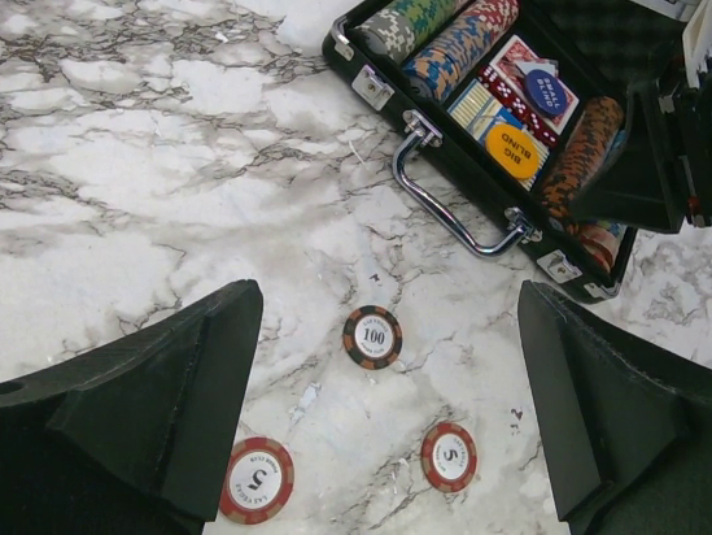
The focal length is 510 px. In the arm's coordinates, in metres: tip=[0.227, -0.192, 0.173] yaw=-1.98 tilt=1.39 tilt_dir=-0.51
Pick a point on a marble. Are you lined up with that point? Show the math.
Marble: pixel (183, 151)
Spot straight below the gripper: (252, 386)
Gap right in the picture ≈ -0.061 m
Gap up in the picture ≈ 0.130 m
Picture right, in the arm's axes = (cos(yaw), sin(yaw)) = (cos(-1.98), sin(-1.98)) = (-0.398, -0.917)
Picture up, in the arm's axes = (-sin(yaw), cos(yaw)) = (0.917, -0.398)
Move = gap right · picture right + gap up · picture up = -0.061 · (-0.398, -0.917) + 0.130 · (0.917, -0.398) = (0.143, 0.004) m
Goal = tip + move = (0.227, -0.192) + (0.143, 0.004) = (0.370, -0.188) m
Length of the move = √(0.143² + 0.004²) = 0.143 m
Lined up (within 0.02 m)? 0.143 ≥ 0.02, so no
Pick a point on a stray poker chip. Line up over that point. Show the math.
Stray poker chip: pixel (371, 327)
Spot straight below the gripper: (252, 386)
Gap right in the picture ≈ 0.068 m
Gap up in the picture ≈ 0.042 m
Picture right, in the arm's axes = (cos(yaw), sin(yaw)) = (cos(-1.98), sin(-1.98)) = (-0.398, -0.917)
Picture up, in the arm's axes = (-sin(yaw), cos(yaw)) = (0.917, -0.398)
Move = gap right · picture right + gap up · picture up = 0.068 · (-0.398, -0.917) + 0.042 · (0.917, -0.398) = (0.011, -0.079) m
Goal = tip + move = (0.227, -0.192) + (0.011, -0.079) = (0.238, -0.271) m
Length of the move = √(0.011² + (-0.079)²) = 0.080 m
Lined up before the move (within 0.02 m)? 0.080 ≥ 0.02, so no
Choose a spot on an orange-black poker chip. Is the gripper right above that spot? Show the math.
Orange-black poker chip: pixel (449, 449)
Spot straight below the gripper: (252, 386)
Gap right in the picture ≈ 0.125 m
Gap up in the picture ≈ -0.027 m
Picture right, in the arm's axes = (cos(yaw), sin(yaw)) = (cos(-1.98), sin(-1.98)) = (-0.398, -0.917)
Picture up, in the arm's axes = (-sin(yaw), cos(yaw)) = (0.917, -0.398)
Move = gap right · picture right + gap up · picture up = 0.125 · (-0.398, -0.917) + (-0.027) · (0.917, -0.398) = (-0.075, -0.104) m
Goal = tip + move = (0.227, -0.192) + (-0.075, -0.104) = (0.152, -0.296) m
Length of the move = √((-0.075)² + (-0.104)²) = 0.128 m
Lined up (within 0.02 m)? 0.128 ≥ 0.02, so no
